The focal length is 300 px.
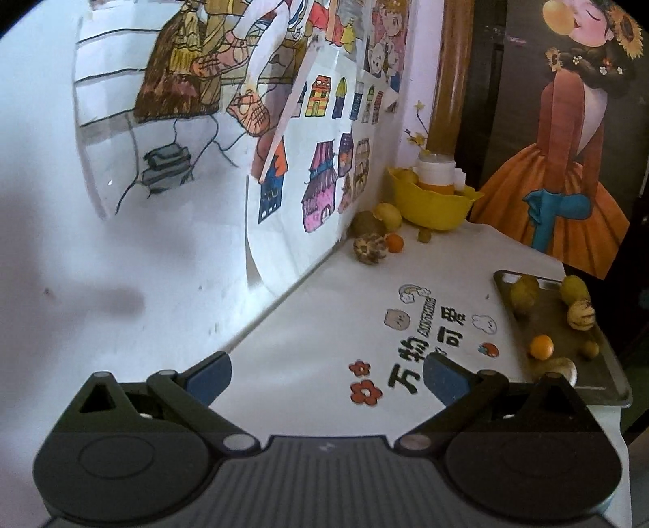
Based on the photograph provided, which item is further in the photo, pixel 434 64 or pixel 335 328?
pixel 434 64

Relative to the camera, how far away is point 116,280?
15.1cm

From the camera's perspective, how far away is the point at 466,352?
1.082ft

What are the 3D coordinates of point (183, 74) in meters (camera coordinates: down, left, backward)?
(-0.127, 0.087, -0.136)

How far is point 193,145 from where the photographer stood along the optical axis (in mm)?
173

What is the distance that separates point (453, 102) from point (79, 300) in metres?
0.78

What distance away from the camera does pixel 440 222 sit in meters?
0.59

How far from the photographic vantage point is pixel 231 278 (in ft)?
0.88

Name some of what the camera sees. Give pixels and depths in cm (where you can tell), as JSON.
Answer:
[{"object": "dark metal tray", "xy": [609, 368]}, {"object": "striped melon", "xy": [581, 316], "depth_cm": 34.3}, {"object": "yellow bowl", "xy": [434, 203], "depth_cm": 55.6}, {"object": "netted melon", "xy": [369, 249], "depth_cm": 45.8}, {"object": "white table", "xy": [325, 317], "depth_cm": 35.7}, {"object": "lemon", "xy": [387, 213], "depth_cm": 56.9}]

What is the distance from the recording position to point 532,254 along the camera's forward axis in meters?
0.61

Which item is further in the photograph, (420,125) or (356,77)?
(420,125)

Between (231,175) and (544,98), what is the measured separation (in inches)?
37.84

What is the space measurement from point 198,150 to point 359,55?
11.72 inches

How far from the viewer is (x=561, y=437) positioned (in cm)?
4.7

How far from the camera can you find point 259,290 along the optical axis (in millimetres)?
320

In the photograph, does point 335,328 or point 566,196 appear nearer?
point 335,328

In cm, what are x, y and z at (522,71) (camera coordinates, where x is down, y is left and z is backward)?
(-63.8, -59.5, -59.8)

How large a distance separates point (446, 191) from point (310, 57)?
1.524ft
